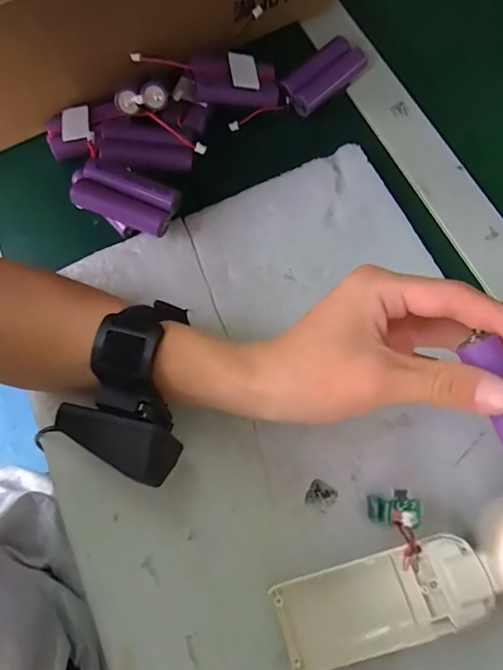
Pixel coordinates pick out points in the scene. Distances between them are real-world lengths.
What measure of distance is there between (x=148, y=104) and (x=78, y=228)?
154mm

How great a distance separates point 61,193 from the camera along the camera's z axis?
389 millimetres

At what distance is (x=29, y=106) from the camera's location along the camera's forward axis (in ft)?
1.102

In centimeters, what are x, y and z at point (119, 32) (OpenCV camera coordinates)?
(-9.0, -20.7, 30.4)

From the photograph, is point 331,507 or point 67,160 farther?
point 67,160

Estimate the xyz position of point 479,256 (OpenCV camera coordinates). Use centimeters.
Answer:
(16.0, -5.5, 31.1)

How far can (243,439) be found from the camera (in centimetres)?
27.5

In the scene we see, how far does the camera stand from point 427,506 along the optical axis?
0.818ft

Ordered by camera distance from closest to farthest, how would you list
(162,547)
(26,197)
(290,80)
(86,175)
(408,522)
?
(408,522), (162,547), (86,175), (290,80), (26,197)

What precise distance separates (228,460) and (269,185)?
0.195m

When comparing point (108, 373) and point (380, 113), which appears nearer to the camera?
point (108, 373)

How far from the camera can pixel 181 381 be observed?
0.743 feet

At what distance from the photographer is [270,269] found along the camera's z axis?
0.306m

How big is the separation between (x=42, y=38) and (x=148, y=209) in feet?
0.402

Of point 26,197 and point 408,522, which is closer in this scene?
point 408,522

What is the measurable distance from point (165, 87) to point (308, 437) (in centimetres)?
28.1

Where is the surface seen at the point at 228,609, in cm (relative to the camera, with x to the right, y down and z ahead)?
(-1.3, 15.3, 24.7)

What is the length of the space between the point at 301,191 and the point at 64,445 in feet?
0.769

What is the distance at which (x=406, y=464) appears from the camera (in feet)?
0.856

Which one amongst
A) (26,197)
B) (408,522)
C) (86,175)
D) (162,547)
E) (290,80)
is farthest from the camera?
(26,197)

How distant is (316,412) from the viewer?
0.203 meters

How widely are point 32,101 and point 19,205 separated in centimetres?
9.7

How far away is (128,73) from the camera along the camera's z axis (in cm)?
34.1
